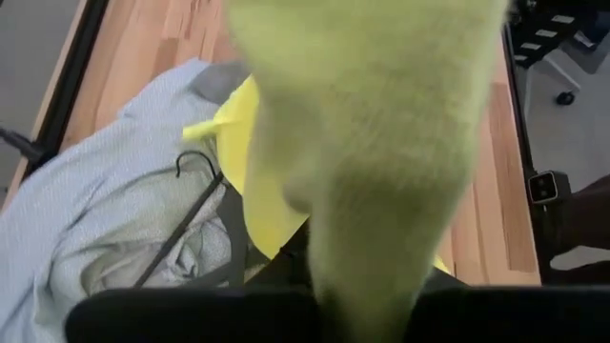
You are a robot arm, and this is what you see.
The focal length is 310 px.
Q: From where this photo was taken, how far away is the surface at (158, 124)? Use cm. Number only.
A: 43.4
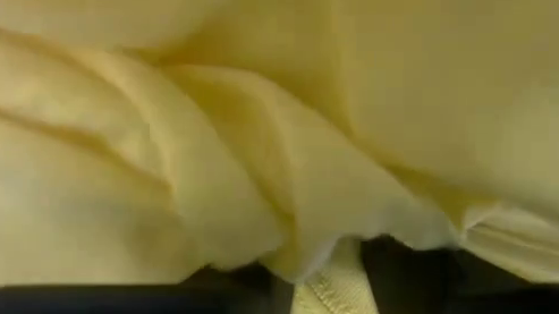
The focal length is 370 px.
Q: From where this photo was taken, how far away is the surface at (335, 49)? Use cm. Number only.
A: 8.6
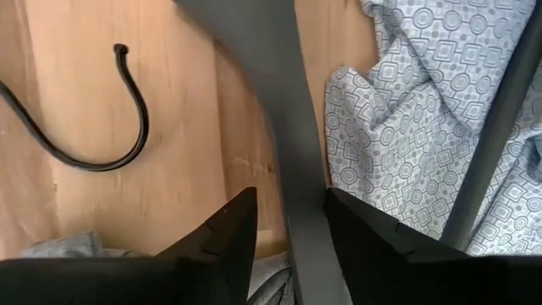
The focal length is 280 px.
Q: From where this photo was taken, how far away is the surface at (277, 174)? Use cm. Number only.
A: 11.3
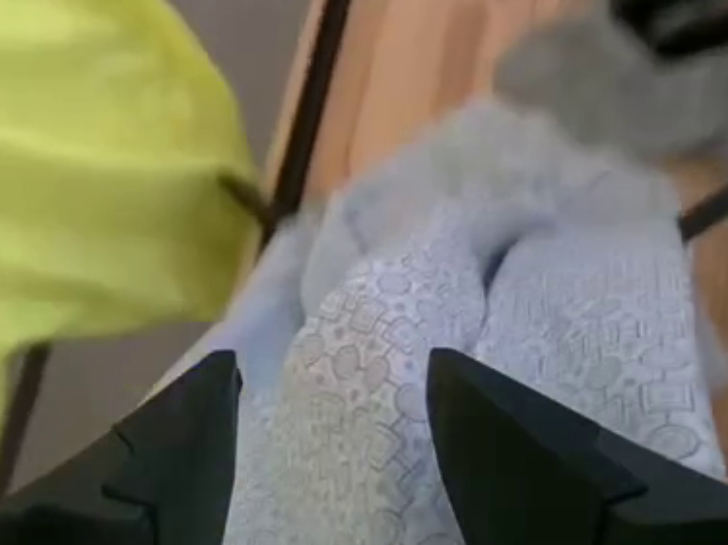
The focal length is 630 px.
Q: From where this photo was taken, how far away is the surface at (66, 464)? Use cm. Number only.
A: 6.2
